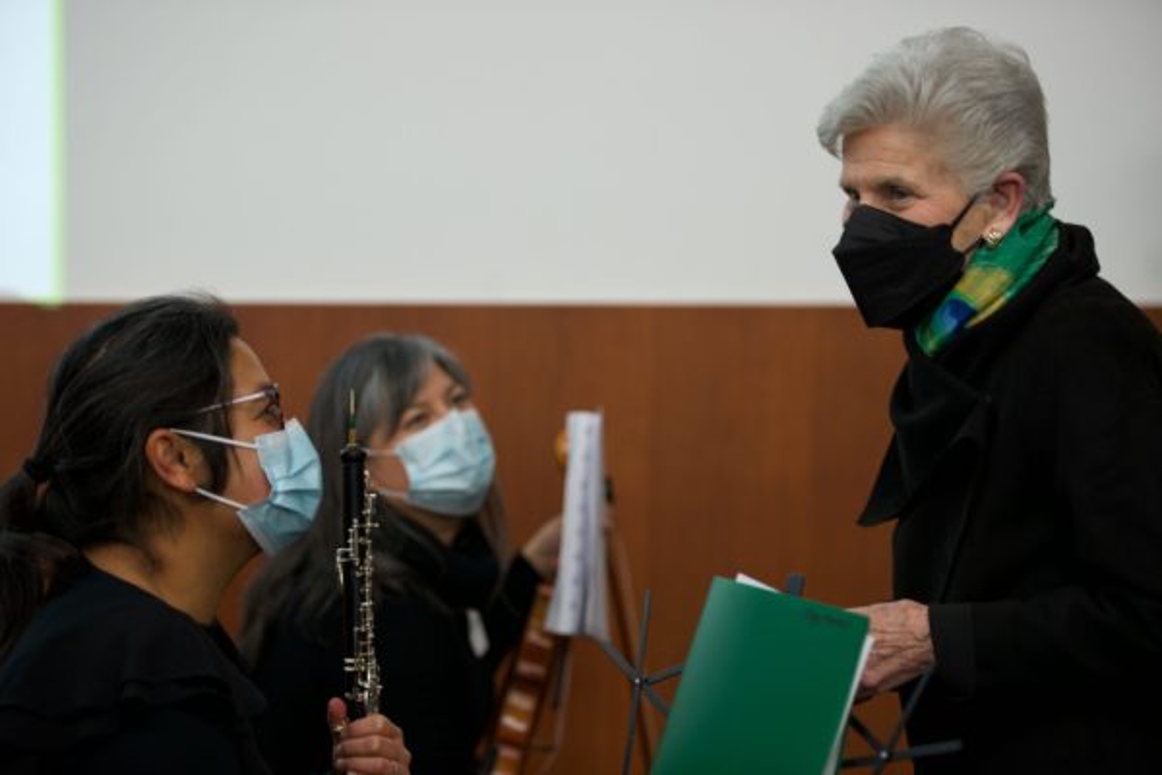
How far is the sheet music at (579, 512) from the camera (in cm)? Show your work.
Opposite edges: (578, 410), (576, 636)
Actual size: about 27.7 cm
Apparent size = sqrt((578 - 576)^2 + (636 - 410)^2) = 226 px
Focal length: about 3580 px
Depth = focal length * actual size / apparent size = 3580 * 27.7 / 226 = 438.8 cm
